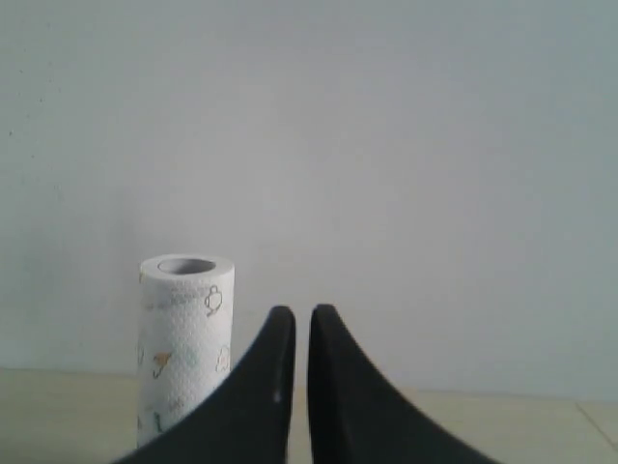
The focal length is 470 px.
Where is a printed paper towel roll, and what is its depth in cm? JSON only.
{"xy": [187, 289], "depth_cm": 39.5}
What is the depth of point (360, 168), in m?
0.620
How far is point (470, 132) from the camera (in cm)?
60.3
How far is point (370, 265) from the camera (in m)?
0.644
